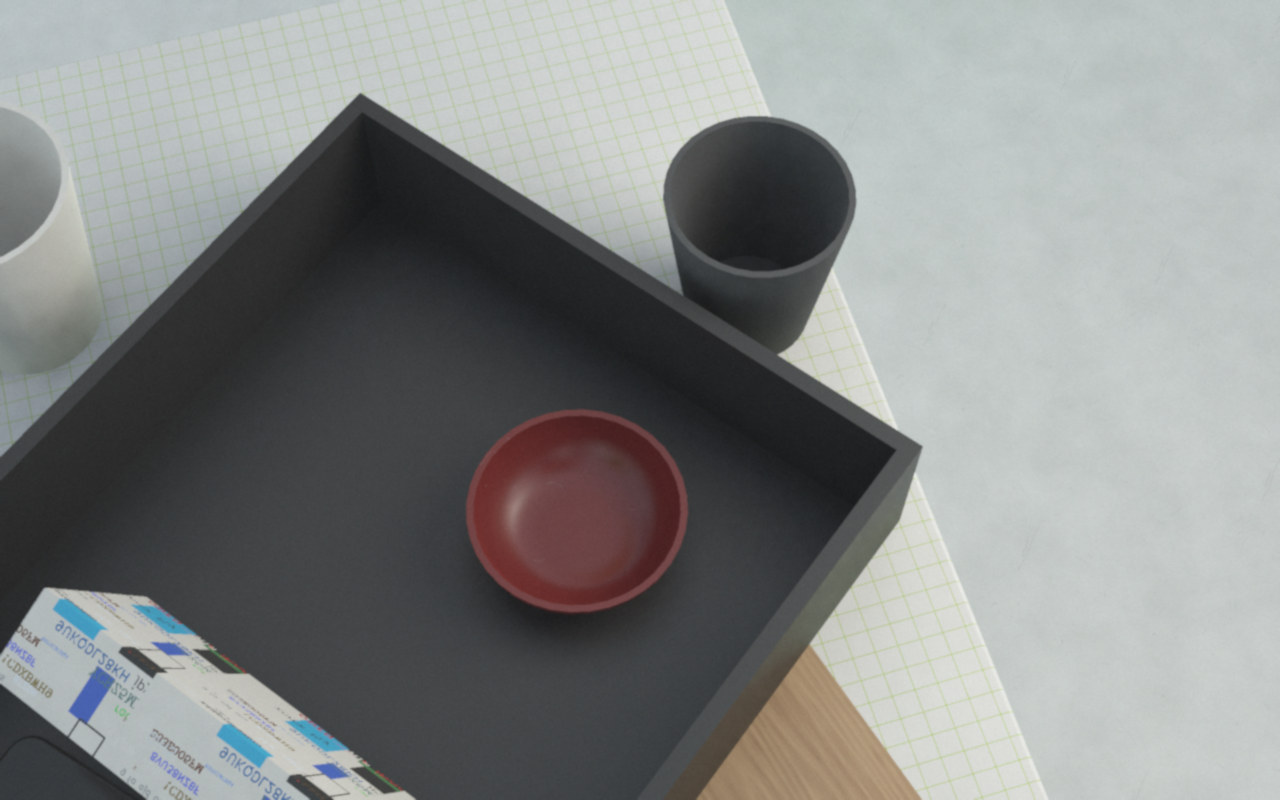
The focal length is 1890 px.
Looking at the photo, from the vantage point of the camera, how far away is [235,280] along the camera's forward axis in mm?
834

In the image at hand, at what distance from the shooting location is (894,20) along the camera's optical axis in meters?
2.00

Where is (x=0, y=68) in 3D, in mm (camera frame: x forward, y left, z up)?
(1961, 665, 345)

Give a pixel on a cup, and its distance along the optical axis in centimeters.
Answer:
(758, 223), 87.7 centimeters

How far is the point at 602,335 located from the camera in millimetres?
867

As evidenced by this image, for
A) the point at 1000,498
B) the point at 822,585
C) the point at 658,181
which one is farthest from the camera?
the point at 1000,498

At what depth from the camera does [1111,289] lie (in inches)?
72.58

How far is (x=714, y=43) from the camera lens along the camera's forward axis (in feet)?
3.15

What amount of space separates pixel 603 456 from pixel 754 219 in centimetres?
13.5

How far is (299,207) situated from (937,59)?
124.6 centimetres

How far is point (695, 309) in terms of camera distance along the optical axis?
80.0 centimetres

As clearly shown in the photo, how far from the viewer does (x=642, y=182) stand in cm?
92.1

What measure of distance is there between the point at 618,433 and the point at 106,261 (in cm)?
26.7

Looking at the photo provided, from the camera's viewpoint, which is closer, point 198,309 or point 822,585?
point 822,585

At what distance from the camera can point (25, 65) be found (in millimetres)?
1963

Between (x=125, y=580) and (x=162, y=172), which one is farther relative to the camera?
(x=162, y=172)

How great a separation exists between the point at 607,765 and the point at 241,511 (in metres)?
0.20

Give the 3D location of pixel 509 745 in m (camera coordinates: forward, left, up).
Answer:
(0.786, 0.054, -0.144)
